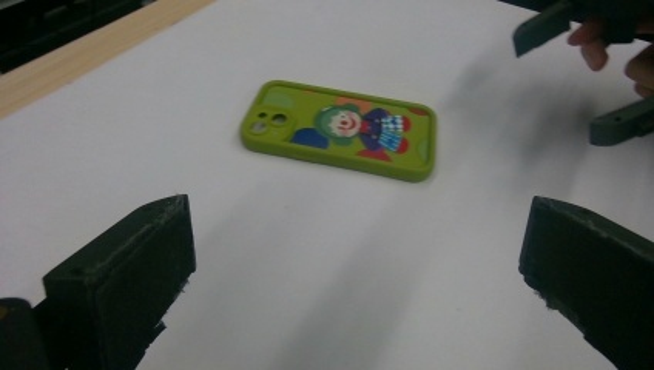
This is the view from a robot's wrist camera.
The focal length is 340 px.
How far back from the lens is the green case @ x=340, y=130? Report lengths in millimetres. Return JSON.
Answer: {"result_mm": 260}
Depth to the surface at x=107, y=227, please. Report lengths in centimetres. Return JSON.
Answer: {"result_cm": 21.6}
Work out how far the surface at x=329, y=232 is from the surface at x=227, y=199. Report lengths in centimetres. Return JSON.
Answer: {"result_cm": 7.4}
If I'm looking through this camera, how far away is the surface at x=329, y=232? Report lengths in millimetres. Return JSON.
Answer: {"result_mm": 219}
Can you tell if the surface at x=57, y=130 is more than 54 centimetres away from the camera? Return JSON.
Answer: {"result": false}
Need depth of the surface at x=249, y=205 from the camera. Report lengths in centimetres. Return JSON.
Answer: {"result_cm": 22.9}
